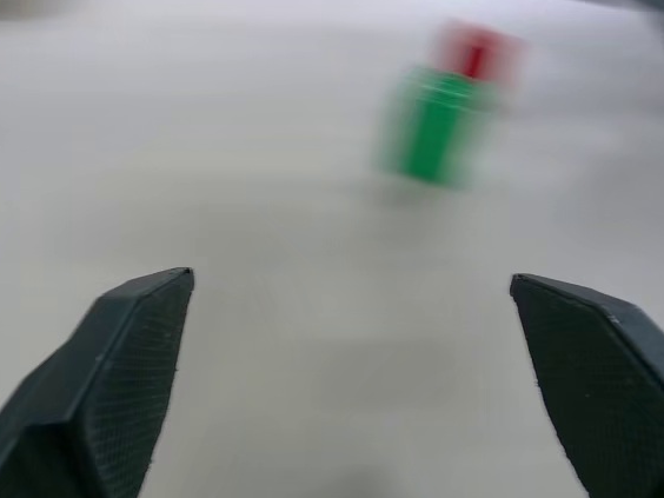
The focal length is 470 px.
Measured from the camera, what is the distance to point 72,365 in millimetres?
60

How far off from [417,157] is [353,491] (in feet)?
0.585

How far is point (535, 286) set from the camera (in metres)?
0.093

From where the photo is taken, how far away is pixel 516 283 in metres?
0.101

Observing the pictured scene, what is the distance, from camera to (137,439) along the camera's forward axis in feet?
0.226

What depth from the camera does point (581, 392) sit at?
74 millimetres

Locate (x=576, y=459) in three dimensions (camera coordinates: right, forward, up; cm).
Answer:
(4.0, 7.5, -3.4)

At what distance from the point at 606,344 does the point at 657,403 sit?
11 millimetres

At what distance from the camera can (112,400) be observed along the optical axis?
6.2 centimetres

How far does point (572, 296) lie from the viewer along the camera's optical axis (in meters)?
0.081

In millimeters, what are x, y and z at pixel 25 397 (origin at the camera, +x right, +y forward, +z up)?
(-39, 57, -19)

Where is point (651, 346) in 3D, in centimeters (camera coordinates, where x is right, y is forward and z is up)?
(4.6, 6.6, -1.4)

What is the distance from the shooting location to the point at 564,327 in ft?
0.265

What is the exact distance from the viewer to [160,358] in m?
0.079

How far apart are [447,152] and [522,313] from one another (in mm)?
158
